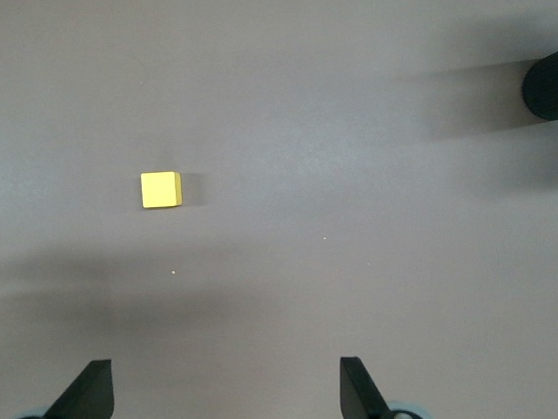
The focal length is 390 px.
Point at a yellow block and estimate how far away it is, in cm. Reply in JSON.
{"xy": [160, 187], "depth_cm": 56.0}
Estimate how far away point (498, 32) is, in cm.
58.0
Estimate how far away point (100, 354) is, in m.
0.634
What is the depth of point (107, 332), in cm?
63.1
